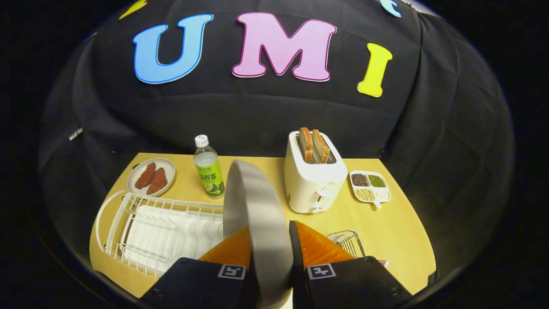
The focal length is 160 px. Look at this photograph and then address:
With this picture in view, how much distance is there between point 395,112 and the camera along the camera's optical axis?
671 mm

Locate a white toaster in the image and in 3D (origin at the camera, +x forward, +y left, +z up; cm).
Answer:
(312, 178), at (32.7, -7.8, -5.7)

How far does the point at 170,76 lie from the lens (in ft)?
1.35

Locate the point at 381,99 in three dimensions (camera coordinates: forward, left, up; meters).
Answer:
(0.609, -0.497, 0.298)

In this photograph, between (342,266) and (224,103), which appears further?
(224,103)

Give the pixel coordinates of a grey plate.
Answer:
(257, 216)

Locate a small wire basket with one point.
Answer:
(348, 241)

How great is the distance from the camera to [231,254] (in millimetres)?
82

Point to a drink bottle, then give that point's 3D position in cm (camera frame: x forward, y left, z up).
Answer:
(209, 168), at (35.5, 14.9, -3.7)

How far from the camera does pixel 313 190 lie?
13.46 inches

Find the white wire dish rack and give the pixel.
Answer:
[154, 228]

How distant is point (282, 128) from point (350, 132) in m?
0.33

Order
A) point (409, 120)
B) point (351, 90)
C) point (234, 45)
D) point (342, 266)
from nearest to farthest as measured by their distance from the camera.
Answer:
1. point (342, 266)
2. point (234, 45)
3. point (351, 90)
4. point (409, 120)

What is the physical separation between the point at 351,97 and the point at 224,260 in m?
0.70

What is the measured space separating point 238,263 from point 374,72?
2.553 feet

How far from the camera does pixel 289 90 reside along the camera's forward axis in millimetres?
530

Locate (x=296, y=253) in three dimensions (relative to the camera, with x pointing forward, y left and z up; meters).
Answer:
(0.085, -0.014, -0.071)

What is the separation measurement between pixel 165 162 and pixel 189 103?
0.26m

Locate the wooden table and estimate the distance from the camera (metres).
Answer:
(400, 236), 0.325 metres

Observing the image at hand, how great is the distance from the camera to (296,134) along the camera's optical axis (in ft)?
1.53

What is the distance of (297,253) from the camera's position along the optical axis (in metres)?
0.09

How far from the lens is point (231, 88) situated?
0.49 m

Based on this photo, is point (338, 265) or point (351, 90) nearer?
point (338, 265)
